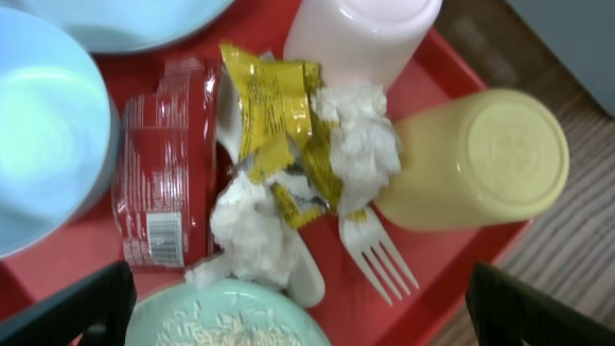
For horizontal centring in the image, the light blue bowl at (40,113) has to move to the right.
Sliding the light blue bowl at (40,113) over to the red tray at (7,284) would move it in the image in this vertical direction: down.
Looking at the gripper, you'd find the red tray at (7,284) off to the left in this shot.
